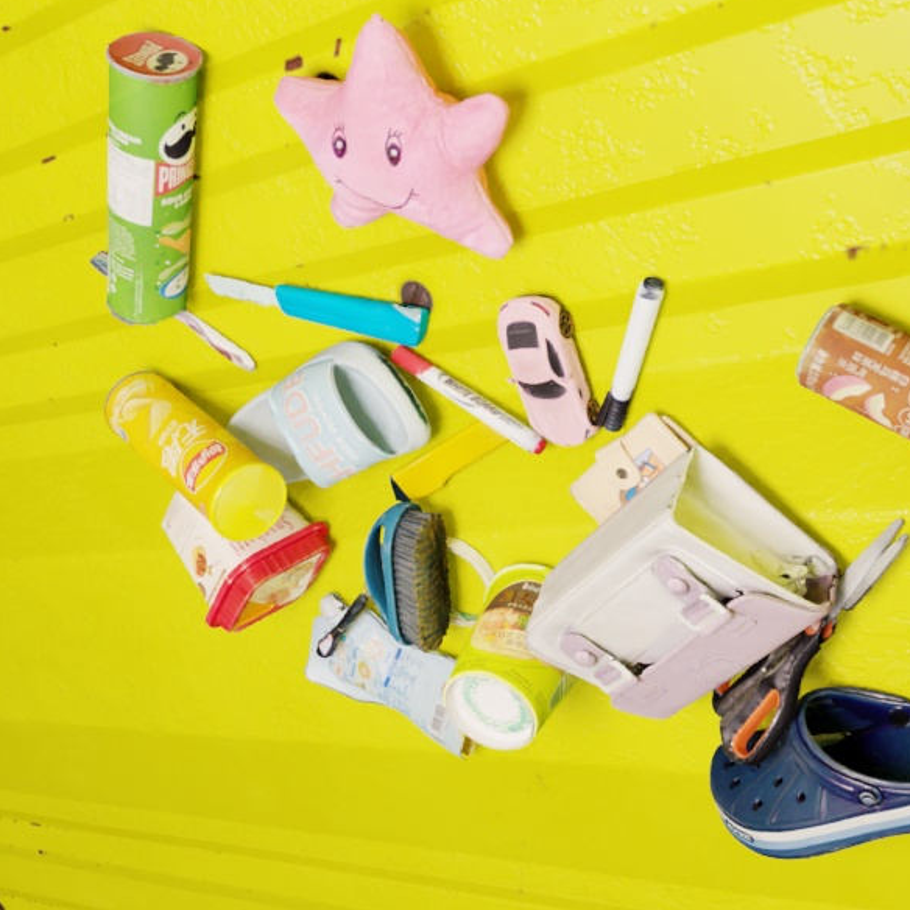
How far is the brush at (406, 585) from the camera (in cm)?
120.6
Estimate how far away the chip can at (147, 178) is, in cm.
115.1
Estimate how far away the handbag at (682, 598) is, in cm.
103.0
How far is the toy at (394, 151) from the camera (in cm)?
98.2
